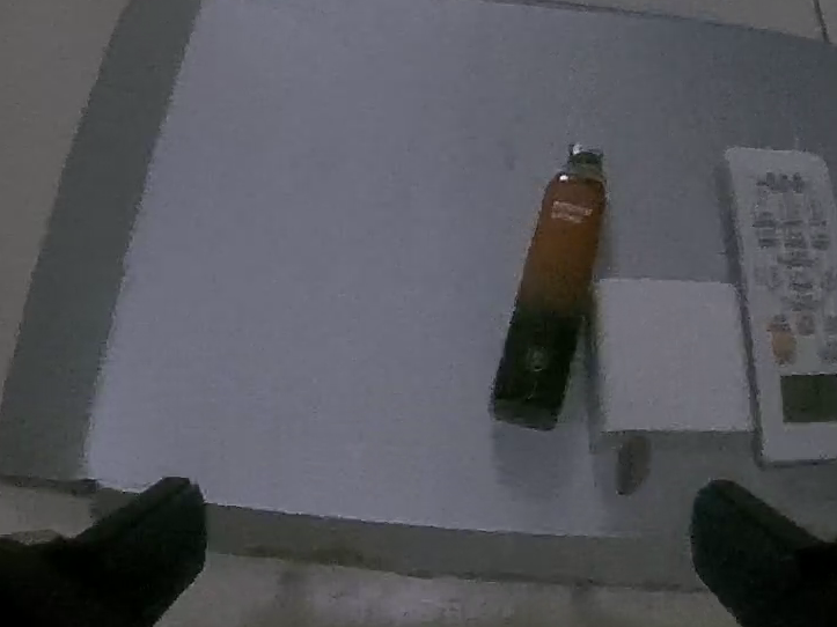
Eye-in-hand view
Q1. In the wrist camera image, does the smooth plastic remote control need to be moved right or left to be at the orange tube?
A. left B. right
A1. A. left

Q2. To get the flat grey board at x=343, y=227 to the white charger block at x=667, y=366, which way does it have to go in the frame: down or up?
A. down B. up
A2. A. down

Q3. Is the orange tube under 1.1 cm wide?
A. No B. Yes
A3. A. No

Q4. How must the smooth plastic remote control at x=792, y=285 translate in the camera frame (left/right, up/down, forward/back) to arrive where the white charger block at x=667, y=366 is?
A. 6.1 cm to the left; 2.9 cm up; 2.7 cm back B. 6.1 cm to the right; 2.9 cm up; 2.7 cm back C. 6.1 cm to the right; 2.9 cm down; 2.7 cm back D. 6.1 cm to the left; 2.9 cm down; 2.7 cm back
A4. D. 6.1 cm to the left; 2.9 cm down; 2.7 cm back

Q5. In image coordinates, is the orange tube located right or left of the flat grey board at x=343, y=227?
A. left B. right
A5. B. right

